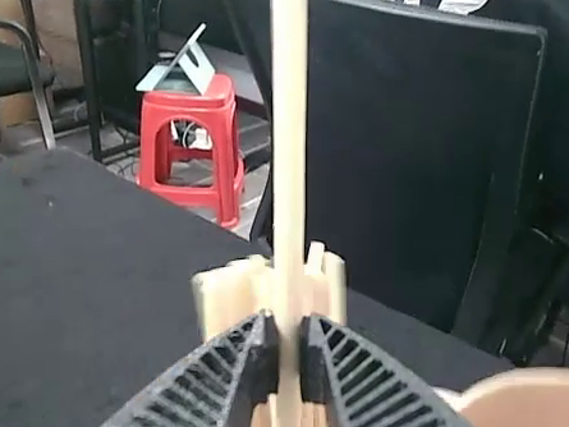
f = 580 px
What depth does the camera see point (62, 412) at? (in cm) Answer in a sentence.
The distance between the lens and point (62, 412) is 35.6 centimeters.

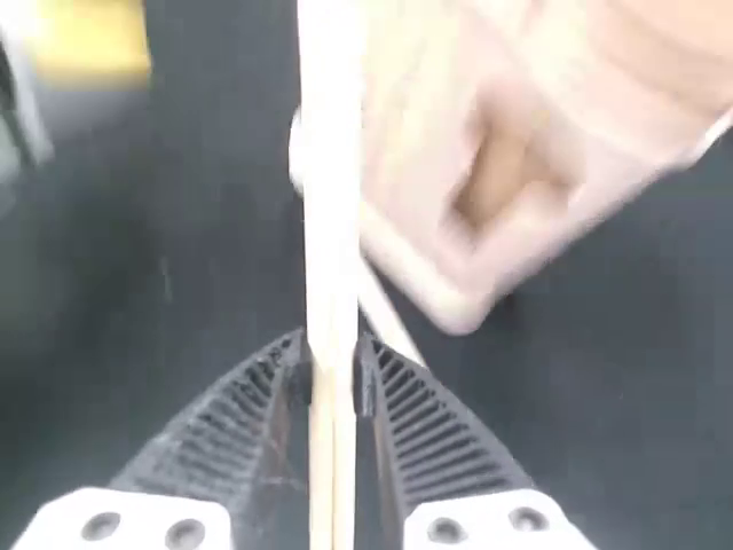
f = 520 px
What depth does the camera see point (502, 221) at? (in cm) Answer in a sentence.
The distance between the lens and point (502, 221) is 21.7 centimeters.

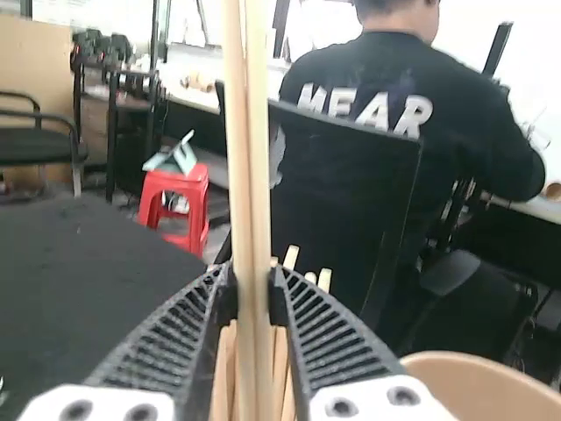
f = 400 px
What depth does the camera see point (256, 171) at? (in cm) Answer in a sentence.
The distance between the lens and point (256, 171) is 12.5 centimeters.

